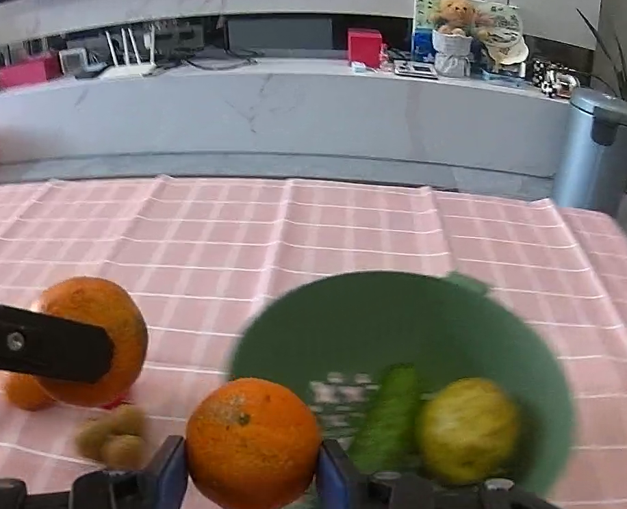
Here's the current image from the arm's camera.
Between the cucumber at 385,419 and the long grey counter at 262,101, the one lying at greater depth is the long grey counter.
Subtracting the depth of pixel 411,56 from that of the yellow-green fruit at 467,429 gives -1.56m.
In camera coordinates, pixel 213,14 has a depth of 1.81m.
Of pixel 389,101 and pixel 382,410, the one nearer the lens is pixel 382,410.
